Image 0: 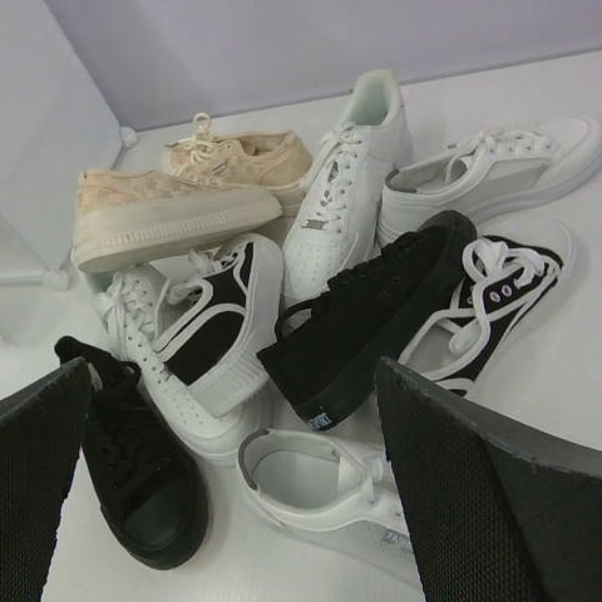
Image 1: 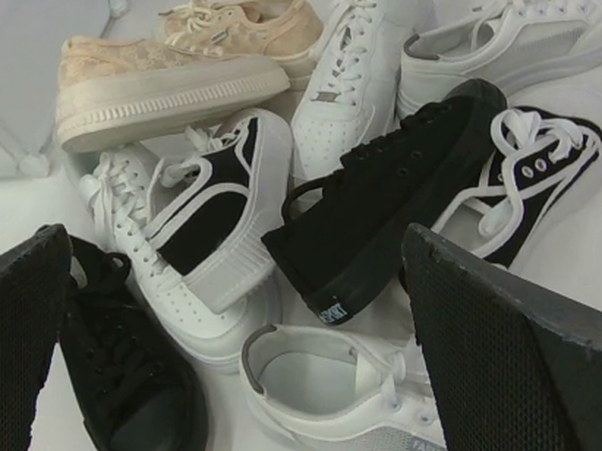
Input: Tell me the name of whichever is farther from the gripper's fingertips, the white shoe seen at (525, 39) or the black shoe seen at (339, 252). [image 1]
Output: the white shoe
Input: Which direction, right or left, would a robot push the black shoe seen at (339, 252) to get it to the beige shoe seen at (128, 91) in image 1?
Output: left
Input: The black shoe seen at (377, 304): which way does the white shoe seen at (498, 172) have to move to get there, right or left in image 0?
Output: left
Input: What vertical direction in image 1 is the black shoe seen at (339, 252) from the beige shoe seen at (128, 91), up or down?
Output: down
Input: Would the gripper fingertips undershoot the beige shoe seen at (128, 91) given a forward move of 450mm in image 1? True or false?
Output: false
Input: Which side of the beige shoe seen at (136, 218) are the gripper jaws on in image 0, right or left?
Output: right
